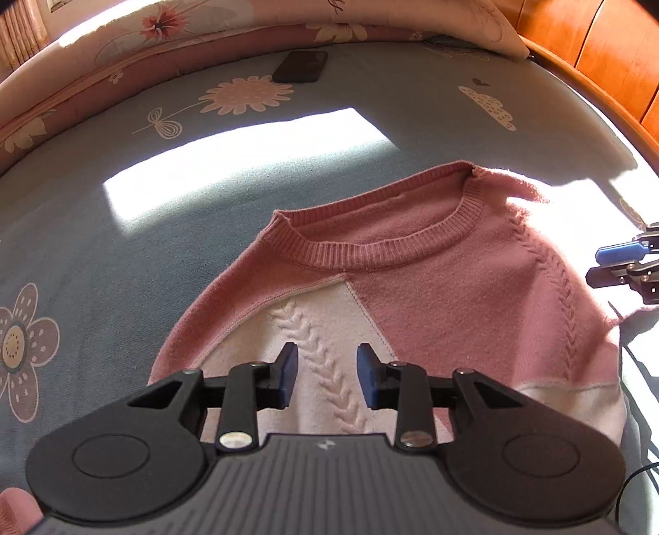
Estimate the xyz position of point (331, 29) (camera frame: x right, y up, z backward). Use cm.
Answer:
(1.0, 52.0, -48.4)

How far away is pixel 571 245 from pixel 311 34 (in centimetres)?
59.7

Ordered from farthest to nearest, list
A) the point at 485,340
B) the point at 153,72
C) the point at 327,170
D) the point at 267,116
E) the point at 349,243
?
1. the point at 153,72
2. the point at 267,116
3. the point at 327,170
4. the point at 349,243
5. the point at 485,340

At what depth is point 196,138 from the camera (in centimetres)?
33.6

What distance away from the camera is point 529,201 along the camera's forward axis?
0.28m

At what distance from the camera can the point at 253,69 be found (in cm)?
44.6

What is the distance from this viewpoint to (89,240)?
0.853 ft

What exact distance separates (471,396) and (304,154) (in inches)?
11.90

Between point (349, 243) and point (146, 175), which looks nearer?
point (349, 243)

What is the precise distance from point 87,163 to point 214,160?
0.23 metres

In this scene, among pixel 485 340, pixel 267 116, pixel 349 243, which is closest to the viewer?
pixel 485 340

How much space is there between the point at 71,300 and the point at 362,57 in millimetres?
607

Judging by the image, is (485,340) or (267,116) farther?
(267,116)

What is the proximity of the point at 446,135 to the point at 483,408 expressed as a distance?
0.37 m

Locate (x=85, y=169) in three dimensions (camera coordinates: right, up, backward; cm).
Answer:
(-35.0, 15.9, -32.3)

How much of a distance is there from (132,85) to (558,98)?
930 mm

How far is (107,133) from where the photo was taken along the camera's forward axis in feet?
1.21

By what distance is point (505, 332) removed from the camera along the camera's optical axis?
21.7 centimetres

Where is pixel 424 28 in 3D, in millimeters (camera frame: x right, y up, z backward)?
(222, 572, -502)

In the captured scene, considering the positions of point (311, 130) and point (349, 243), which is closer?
point (349, 243)

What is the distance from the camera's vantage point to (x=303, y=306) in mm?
227

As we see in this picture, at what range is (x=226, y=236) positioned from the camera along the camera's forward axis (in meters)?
0.26

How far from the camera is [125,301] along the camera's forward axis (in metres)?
0.23
